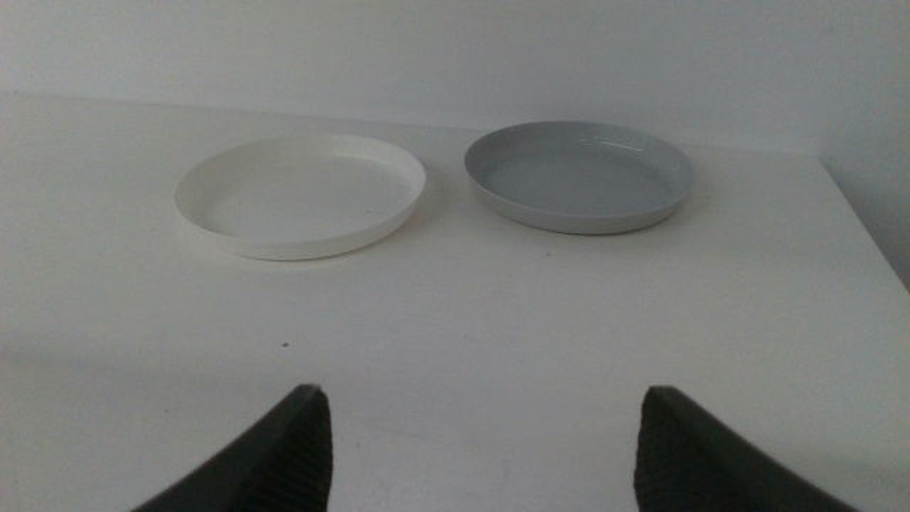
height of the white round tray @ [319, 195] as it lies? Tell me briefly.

The white round tray @ [319, 195] stands 1.6 cm high.

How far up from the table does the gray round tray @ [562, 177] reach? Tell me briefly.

In this pose, the height of the gray round tray @ [562, 177] is 1.8 cm.

